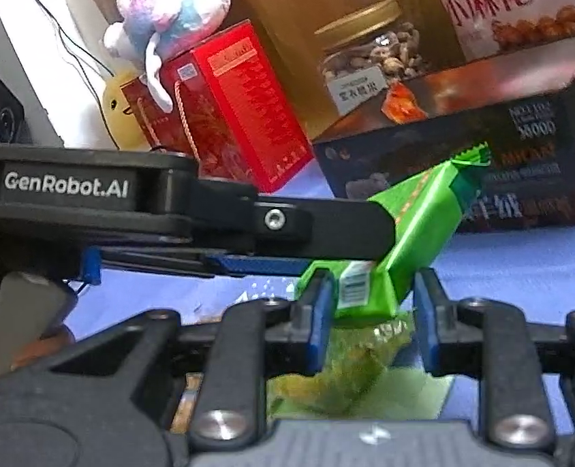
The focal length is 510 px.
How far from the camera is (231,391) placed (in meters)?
0.07

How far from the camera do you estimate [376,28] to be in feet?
1.30

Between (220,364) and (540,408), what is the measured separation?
0.05 meters

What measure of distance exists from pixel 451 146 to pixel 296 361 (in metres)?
0.20

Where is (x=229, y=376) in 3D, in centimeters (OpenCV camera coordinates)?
(-0.9, 2.2, 7.7)

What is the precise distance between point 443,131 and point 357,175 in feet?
0.25

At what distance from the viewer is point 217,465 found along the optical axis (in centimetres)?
5.8

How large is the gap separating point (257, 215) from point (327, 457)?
0.07 m

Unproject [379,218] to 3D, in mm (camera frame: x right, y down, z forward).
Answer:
(25, -4, 135)

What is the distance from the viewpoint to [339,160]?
13.05 inches

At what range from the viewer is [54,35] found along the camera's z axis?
86.9 centimetres

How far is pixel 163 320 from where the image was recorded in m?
0.09

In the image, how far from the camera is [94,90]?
92.2cm

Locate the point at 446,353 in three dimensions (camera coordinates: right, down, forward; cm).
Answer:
(3.0, 2.4, 9.4)

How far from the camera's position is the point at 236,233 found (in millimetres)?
122

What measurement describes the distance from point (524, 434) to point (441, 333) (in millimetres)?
39

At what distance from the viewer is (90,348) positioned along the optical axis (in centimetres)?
8.4
